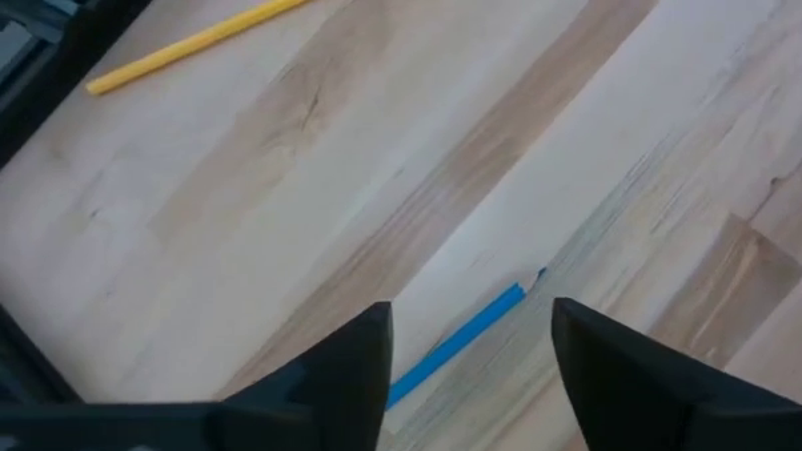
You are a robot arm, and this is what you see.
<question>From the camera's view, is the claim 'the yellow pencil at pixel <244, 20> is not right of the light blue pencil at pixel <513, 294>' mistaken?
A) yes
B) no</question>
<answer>B</answer>
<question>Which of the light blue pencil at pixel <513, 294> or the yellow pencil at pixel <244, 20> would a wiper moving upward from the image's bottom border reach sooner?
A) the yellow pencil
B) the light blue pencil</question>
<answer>B</answer>
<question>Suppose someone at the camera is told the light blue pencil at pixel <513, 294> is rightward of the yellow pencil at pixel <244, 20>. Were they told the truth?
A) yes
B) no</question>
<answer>A</answer>
